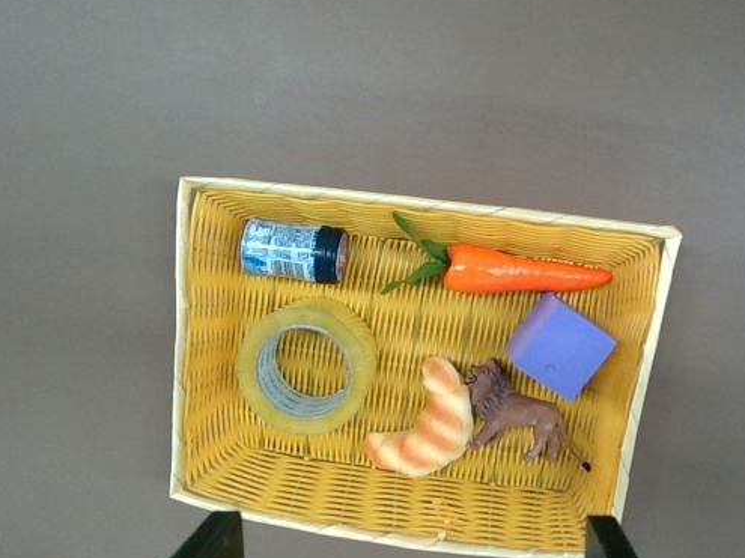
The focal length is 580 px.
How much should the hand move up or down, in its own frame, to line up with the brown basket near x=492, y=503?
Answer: It's 15.3 centimeters down.
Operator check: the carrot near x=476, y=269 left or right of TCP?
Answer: right
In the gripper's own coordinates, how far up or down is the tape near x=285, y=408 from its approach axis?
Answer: The gripper should go 5.8 centimeters down.
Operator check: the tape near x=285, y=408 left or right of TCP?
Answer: left
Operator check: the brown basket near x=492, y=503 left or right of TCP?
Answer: right
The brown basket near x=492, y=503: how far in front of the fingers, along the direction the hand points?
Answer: Roughly 35.4 centimeters ahead of the tips.
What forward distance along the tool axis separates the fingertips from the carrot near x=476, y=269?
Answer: I'd say 32.7 centimeters.
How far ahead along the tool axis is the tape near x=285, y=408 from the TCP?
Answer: Looks like 33.5 centimeters.
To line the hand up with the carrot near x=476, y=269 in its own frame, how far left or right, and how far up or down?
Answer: Move 2.9 centimeters right and 6.1 centimeters up.
